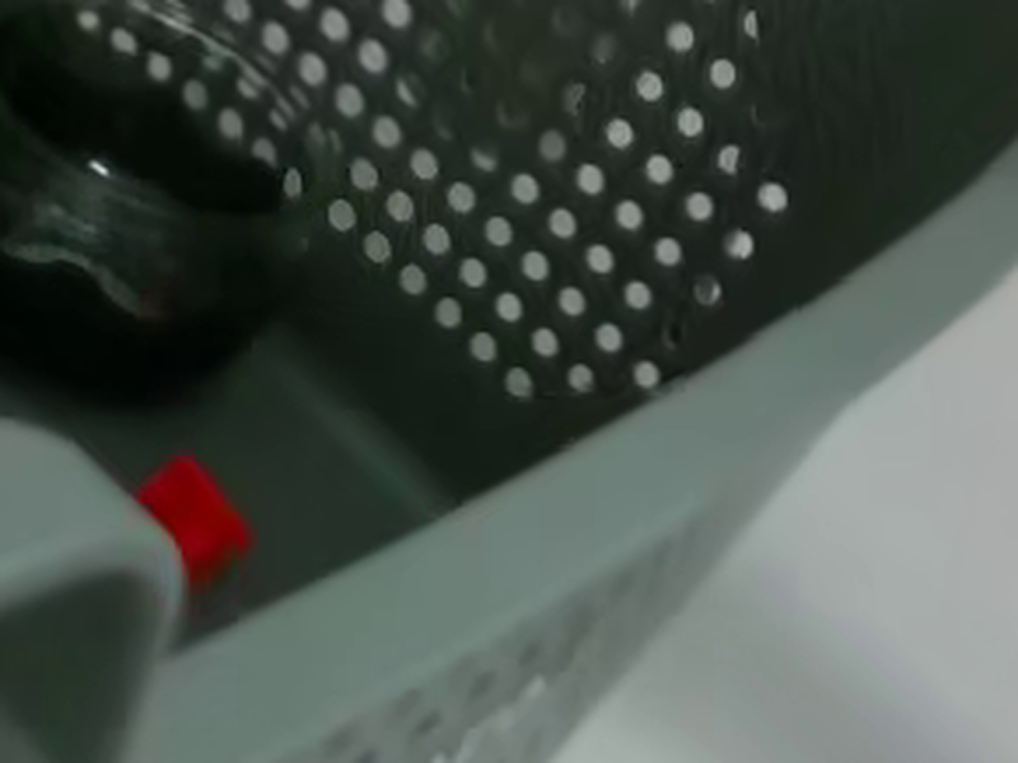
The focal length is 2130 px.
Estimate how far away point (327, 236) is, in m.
0.43
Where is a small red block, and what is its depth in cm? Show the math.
Position in the image: (201, 512)
Edge pixels: (165, 462), (226, 568)
Size in pixels = √((226 − 165)² + (568 − 462)²) = 122 px
Real size ≈ 2.2 cm
Distance = focal length × real size / size in pixels = 2130 × 2.2 / 122 = 38.4 cm
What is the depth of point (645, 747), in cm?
41.1
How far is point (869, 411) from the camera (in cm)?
53.6
